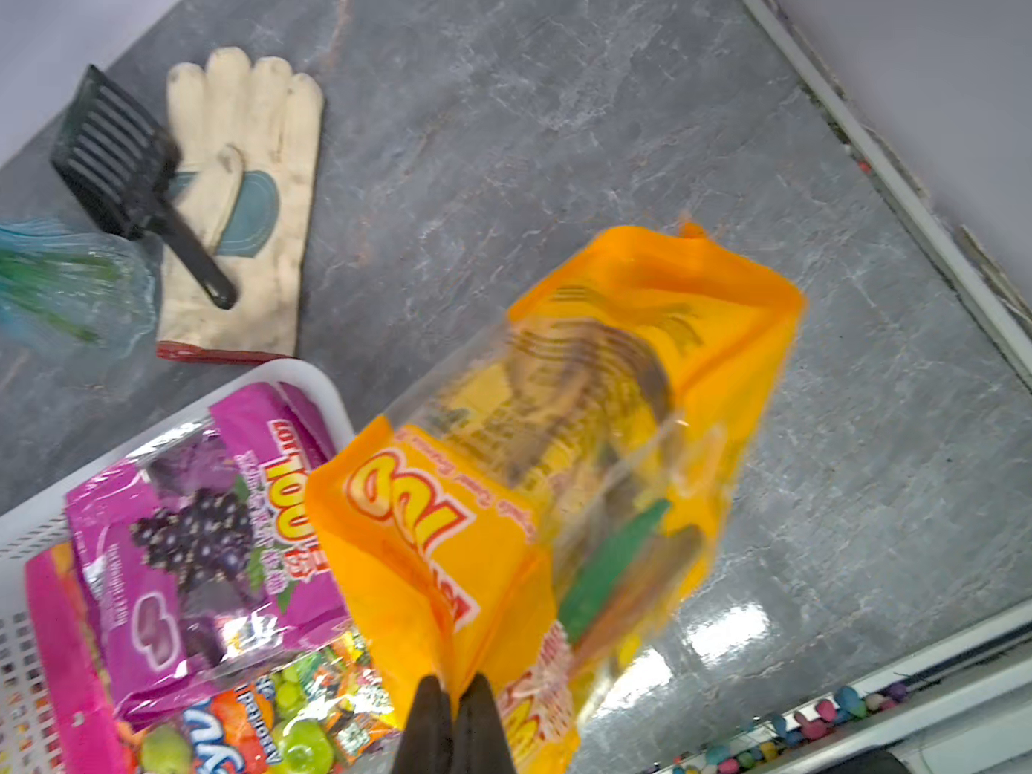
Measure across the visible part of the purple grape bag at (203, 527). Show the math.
Physical span ≈ 12.8 cm
Edge pixels: (165, 434), (261, 663)
Apparent span = sqrt((261 - 165)^2 + (663 - 434)^2) = 248 px
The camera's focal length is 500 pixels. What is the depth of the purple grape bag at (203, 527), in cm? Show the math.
Distance from the camera = focal length * physical span / apparent span = 500 * 12.8 / 248 = 25.8 cm
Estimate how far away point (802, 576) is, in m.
0.315
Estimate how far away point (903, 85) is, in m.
0.284
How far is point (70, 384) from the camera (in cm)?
45.4
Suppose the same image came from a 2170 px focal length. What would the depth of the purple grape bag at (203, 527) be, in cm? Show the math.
Distance from the camera = focal length * physical span / apparent span = 2170 * 12.8 / 248 = 112.0 cm
